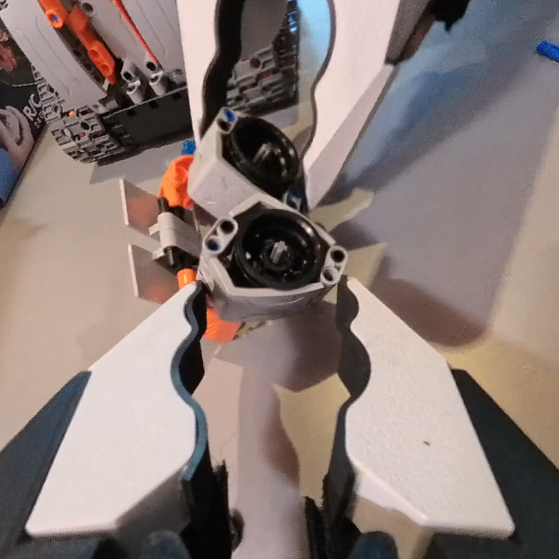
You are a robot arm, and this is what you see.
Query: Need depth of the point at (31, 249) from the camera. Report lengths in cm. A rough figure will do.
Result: Somewhere near 28cm.
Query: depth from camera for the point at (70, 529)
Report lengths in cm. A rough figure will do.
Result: About 6cm from the camera.
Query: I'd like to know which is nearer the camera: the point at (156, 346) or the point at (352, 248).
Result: Looks like the point at (156, 346).
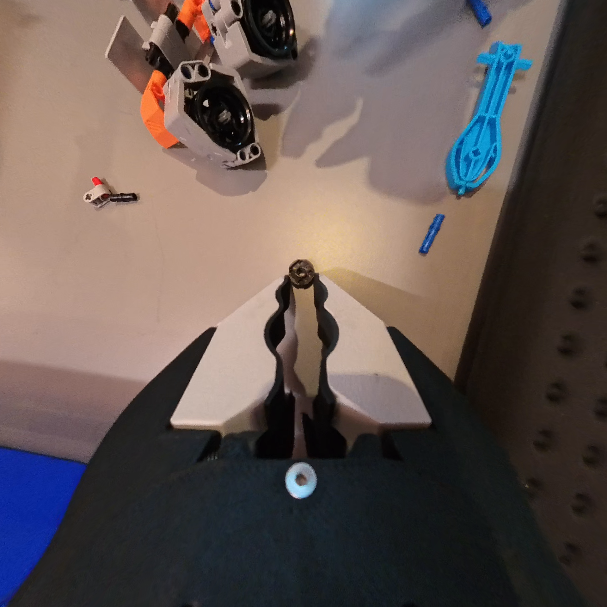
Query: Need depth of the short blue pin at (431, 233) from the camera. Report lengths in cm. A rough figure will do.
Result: Somewhere near 15cm.
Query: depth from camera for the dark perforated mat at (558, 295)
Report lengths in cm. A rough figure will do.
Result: About 12cm from the camera.
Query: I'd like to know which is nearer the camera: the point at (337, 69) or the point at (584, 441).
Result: Looks like the point at (584, 441).
